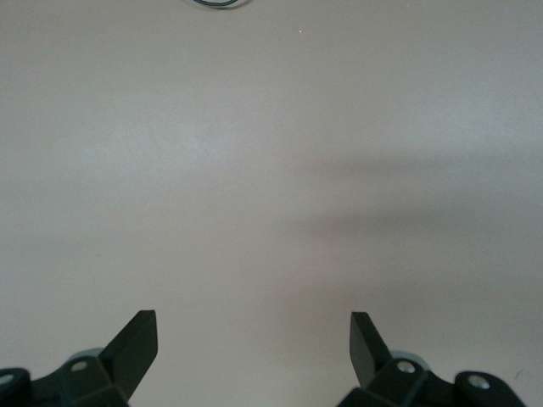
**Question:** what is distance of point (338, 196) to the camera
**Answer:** ~54.4 cm.

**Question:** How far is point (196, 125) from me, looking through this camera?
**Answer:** ~53.6 cm.

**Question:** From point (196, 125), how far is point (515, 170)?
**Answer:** ~51.7 cm.

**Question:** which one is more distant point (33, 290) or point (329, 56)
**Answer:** Point (33, 290).

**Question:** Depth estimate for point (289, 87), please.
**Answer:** ~52.2 cm.

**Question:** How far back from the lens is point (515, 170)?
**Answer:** ~52.1 cm.

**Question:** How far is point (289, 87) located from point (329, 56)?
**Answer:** ~7.8 cm.

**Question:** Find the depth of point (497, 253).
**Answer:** ~54.5 cm.

